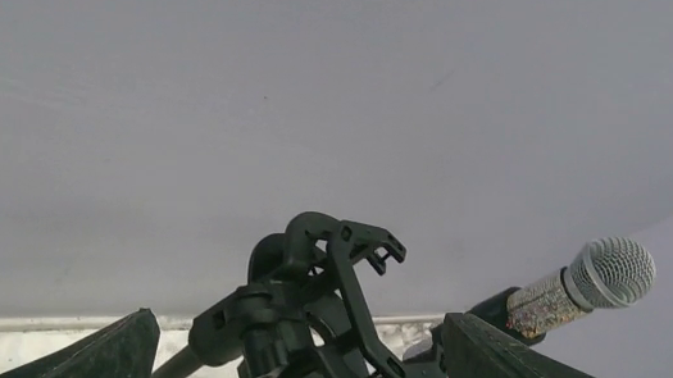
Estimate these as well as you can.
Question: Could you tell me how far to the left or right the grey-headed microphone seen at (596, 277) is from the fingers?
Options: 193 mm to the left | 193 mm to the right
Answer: 193 mm to the right

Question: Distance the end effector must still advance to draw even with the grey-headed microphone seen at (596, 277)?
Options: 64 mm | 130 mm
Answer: 130 mm

